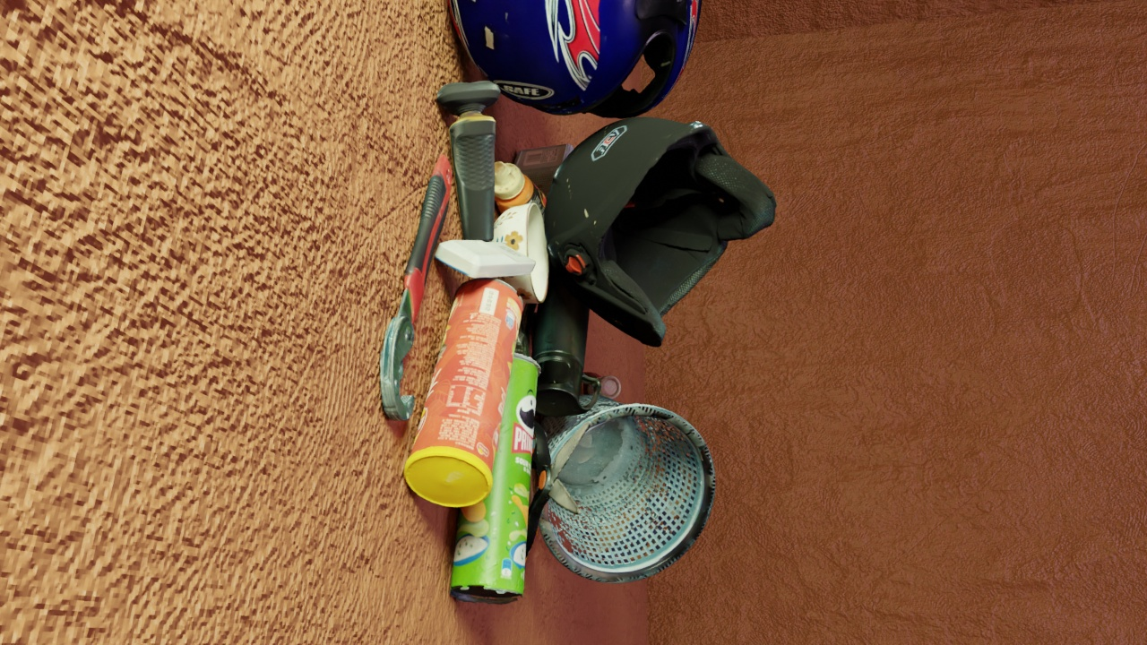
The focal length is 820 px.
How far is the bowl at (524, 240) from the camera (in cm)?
93.2
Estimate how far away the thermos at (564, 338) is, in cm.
102.9
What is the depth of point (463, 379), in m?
0.69
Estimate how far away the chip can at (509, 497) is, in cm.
80.6
